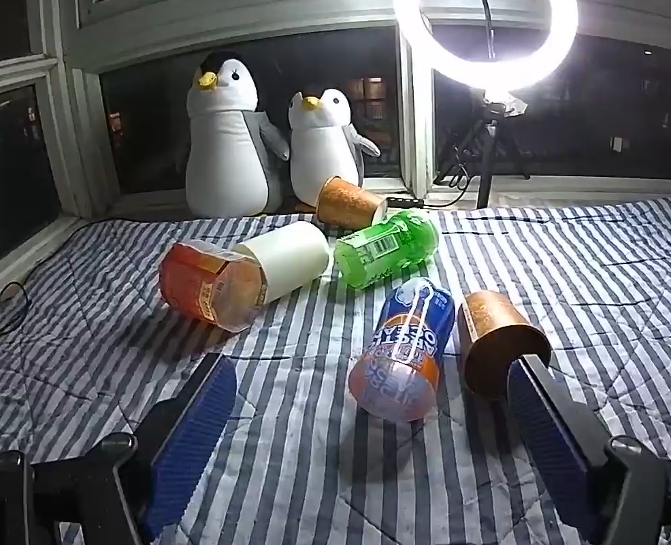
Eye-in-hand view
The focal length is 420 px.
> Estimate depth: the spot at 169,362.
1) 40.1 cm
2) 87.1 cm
1
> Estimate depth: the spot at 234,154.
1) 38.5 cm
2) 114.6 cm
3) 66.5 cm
3
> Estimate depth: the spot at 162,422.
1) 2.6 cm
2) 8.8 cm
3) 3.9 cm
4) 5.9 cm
2
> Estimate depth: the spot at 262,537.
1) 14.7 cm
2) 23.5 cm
2
